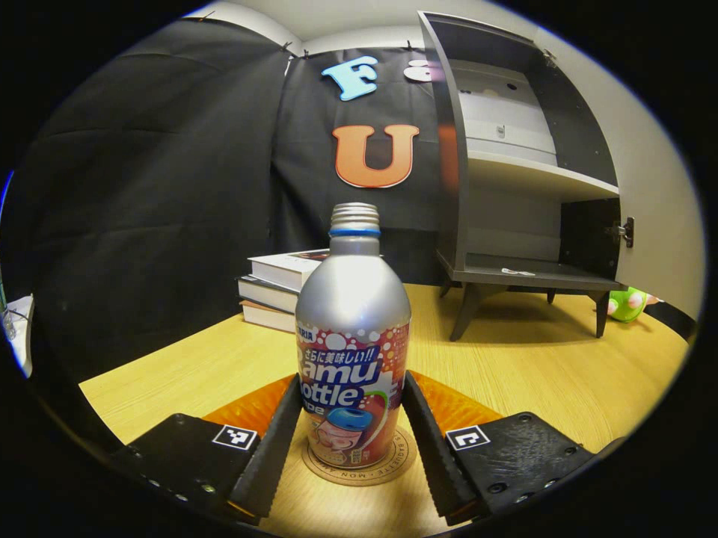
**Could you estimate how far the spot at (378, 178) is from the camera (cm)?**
72.1 cm

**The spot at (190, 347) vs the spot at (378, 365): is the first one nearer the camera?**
No

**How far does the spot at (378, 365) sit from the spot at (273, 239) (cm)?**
82.1 cm

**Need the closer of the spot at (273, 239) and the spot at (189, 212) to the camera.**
The spot at (189, 212)

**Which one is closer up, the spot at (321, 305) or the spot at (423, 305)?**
The spot at (321, 305)

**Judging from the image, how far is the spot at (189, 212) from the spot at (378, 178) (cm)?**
62.0 cm

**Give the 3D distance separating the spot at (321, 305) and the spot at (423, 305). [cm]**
47.0 cm

